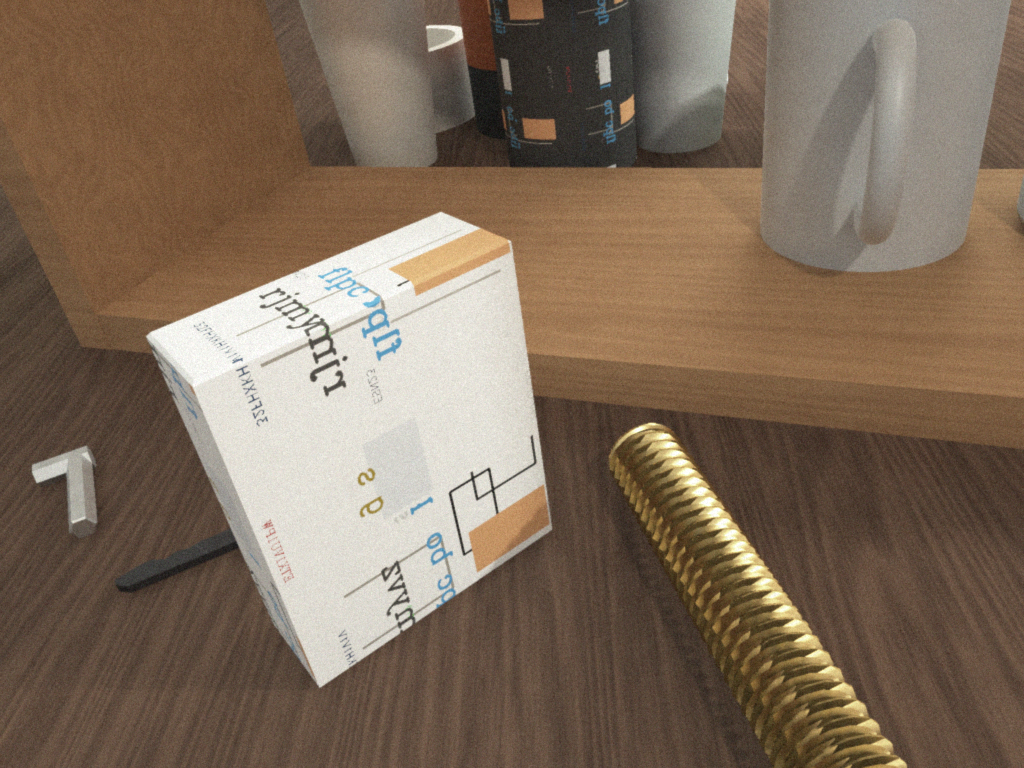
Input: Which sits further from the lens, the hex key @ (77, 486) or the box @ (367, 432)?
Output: the hex key
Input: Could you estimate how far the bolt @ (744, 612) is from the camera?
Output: The bolt @ (744, 612) sits about 160 millimeters away.
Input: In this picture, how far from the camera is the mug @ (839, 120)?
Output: Depth: 252 millimeters.
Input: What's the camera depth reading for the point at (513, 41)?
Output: About 375 millimeters from the camera.
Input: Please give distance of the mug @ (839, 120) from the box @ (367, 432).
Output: That's roughly 179 millimeters.
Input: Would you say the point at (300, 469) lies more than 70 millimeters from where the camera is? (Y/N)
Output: Y
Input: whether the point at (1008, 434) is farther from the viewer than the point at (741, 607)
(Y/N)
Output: Y
